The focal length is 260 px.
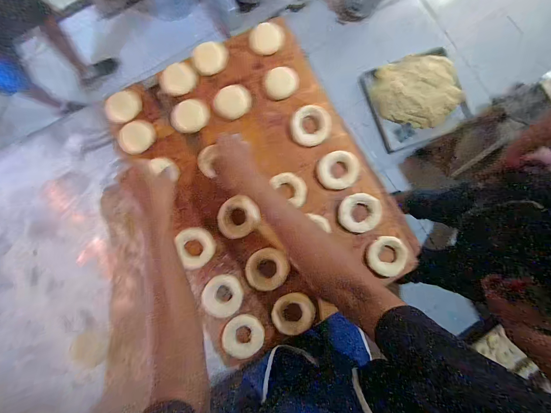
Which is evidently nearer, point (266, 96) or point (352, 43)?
point (266, 96)

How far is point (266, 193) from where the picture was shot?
523 mm

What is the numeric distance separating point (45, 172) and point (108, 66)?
4.031ft

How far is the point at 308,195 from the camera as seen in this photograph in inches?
20.61

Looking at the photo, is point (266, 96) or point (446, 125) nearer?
point (266, 96)

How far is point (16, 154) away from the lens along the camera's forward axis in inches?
20.96

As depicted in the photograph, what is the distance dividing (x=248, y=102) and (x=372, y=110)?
124.5 cm

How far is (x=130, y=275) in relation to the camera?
21.21 inches

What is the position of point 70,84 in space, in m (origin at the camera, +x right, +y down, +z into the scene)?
(-1.036, -0.617, 1.328)

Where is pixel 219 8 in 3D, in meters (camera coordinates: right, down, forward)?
(-0.318, -1.121, 1.488)

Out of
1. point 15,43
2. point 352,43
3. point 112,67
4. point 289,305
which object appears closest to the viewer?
point 289,305

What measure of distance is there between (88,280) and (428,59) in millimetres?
1804

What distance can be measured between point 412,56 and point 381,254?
4.630 feet

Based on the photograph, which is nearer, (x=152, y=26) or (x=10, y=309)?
(x=10, y=309)

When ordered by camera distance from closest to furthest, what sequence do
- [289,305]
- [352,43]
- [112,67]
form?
[289,305], [112,67], [352,43]

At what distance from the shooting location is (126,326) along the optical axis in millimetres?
536

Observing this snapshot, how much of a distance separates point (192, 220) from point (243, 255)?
12.4 cm

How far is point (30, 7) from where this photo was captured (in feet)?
3.691

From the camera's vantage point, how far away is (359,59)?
1663mm

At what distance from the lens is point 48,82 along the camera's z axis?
1228mm

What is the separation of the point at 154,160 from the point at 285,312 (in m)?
0.383

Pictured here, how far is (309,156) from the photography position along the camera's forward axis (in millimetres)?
529

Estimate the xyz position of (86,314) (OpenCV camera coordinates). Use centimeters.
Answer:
(-38.4, 22.0, 53.4)
